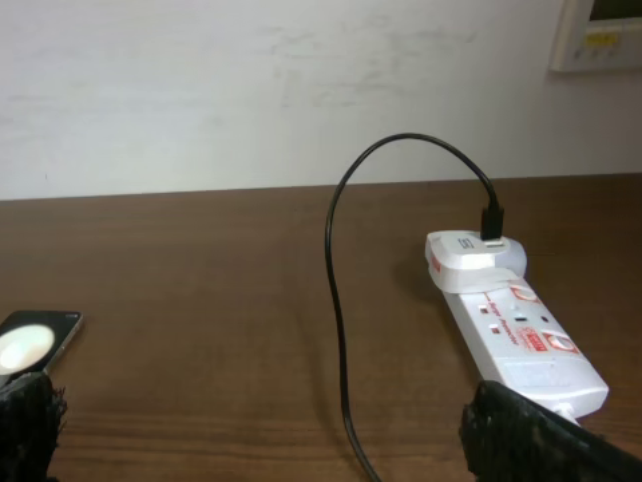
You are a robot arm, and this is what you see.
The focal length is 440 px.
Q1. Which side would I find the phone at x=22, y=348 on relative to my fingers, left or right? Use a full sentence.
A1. The side of the gripper that the phone at x=22, y=348 is on is the left.

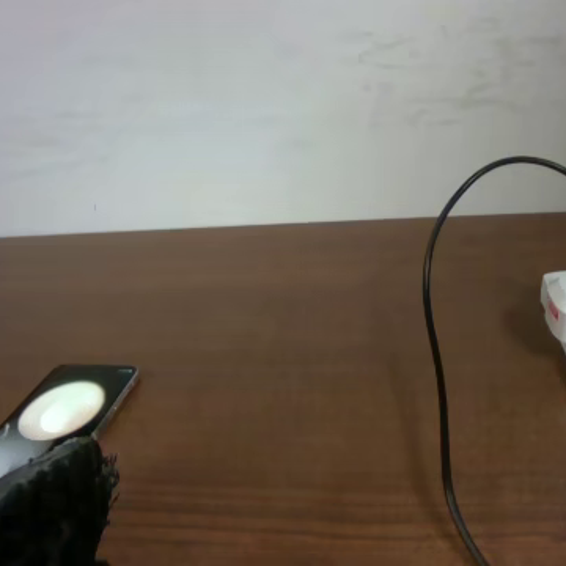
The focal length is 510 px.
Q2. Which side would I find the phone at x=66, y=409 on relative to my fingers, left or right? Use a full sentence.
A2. The side of the gripper that the phone at x=66, y=409 is on is the left.

